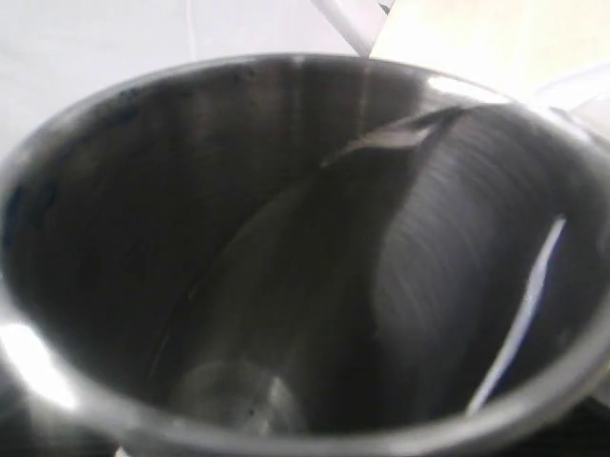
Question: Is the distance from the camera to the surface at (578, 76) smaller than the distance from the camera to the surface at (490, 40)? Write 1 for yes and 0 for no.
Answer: 1

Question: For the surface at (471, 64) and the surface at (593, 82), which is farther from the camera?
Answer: the surface at (471, 64)

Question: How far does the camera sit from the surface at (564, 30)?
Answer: 0.443 m

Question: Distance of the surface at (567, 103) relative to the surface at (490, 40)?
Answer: 0.184 m

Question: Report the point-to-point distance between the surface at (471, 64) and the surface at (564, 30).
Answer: 0.102 m

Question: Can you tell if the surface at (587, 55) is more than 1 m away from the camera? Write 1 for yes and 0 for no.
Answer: 0

